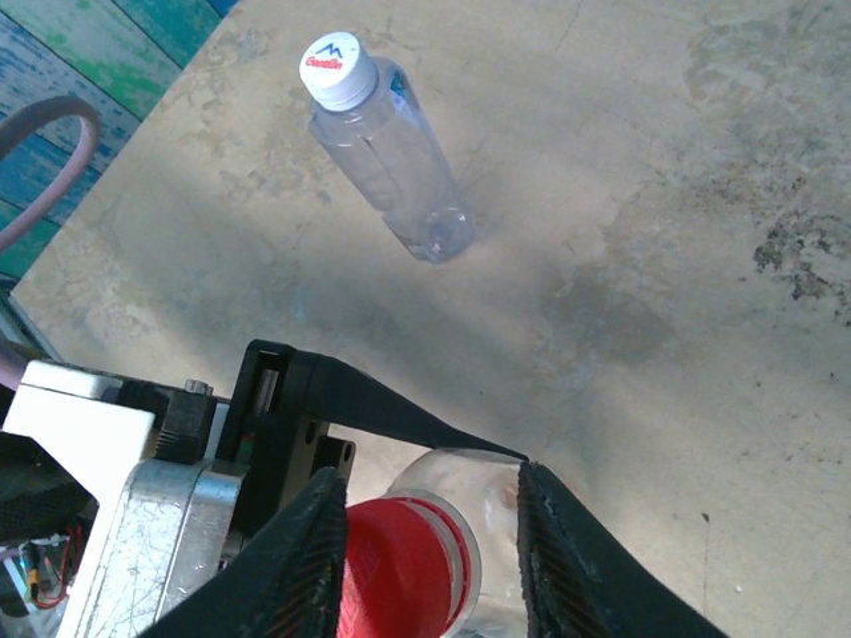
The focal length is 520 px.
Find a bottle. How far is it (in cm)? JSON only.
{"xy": [367, 120], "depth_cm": 25.2}
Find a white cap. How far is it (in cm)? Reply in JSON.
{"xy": [338, 72], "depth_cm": 23.2}
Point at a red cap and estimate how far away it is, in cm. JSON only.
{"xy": [400, 574], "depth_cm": 9.6}
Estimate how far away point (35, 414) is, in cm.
13.5
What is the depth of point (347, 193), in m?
0.442
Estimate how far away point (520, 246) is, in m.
0.375
